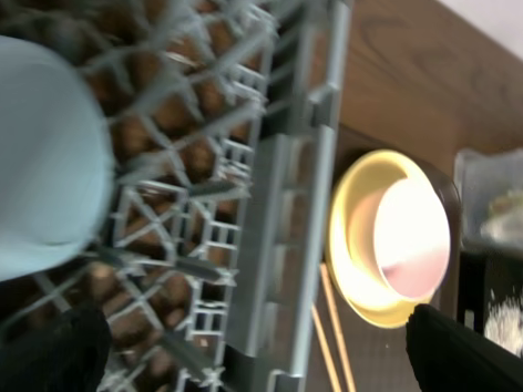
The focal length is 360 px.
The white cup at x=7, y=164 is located 4.4 inches from the end effector's fingertips.
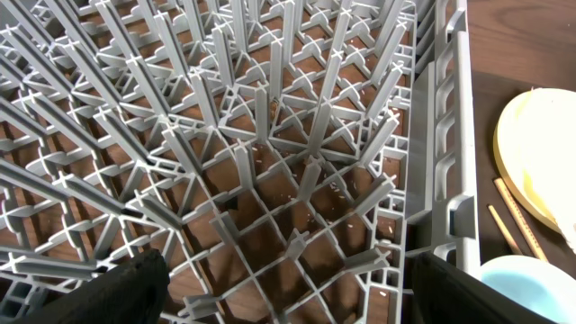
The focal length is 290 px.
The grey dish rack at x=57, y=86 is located 13.2 inches from the end effector's fingertips.
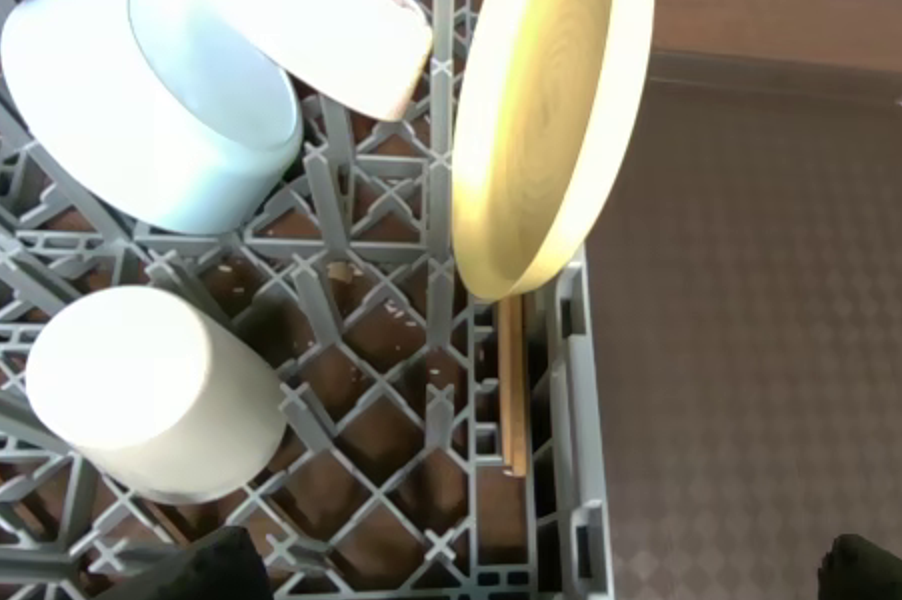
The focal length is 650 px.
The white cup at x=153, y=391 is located 7.0 inches from the end effector's fingertips.
